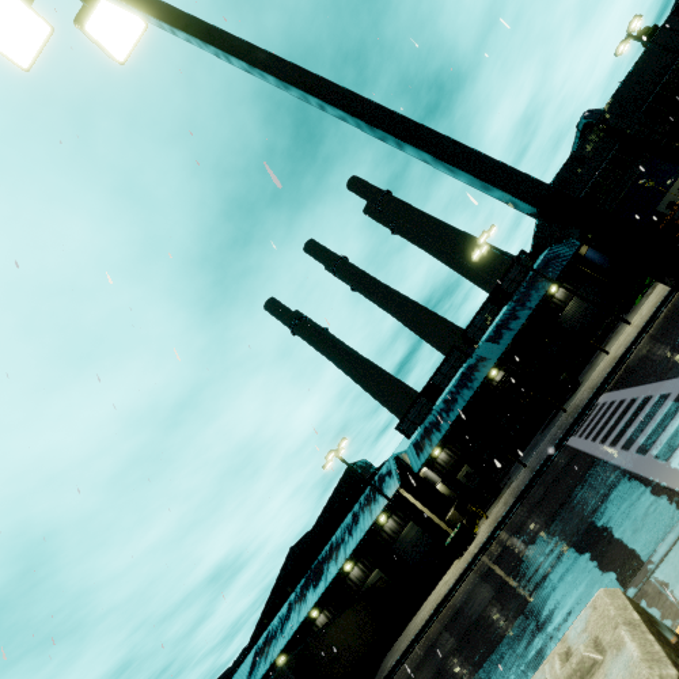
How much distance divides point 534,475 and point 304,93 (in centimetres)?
2096

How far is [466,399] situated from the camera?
116 feet

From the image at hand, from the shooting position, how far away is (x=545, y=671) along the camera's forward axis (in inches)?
91.0

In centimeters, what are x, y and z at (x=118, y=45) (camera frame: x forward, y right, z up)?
(628, -303, 407)

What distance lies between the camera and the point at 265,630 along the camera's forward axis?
37742mm

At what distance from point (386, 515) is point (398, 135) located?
36463mm

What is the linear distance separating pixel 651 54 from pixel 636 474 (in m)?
39.1

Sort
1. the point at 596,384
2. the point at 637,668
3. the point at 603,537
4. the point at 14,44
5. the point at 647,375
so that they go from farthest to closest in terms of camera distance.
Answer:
the point at 596,384 → the point at 647,375 → the point at 603,537 → the point at 14,44 → the point at 637,668

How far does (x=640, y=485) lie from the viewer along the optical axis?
8.78 meters

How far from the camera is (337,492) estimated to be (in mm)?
38017

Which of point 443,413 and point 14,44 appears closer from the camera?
point 14,44

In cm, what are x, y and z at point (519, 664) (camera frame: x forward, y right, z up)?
(844, 365, -655)

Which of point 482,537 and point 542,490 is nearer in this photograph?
point 542,490

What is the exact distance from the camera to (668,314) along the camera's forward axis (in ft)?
57.8

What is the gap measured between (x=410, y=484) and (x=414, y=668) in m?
18.4

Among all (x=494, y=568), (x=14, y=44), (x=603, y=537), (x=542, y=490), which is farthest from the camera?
(x=542, y=490)

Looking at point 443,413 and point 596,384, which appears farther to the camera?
point 443,413

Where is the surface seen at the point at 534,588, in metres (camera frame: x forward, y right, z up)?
(10.57, 4.94, -6.28)

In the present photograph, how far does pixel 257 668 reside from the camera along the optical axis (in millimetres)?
33230

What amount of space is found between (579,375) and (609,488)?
82.2ft

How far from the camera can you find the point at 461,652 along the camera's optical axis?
1281 cm

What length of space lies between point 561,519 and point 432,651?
337 inches

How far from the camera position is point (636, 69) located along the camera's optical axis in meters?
33.4
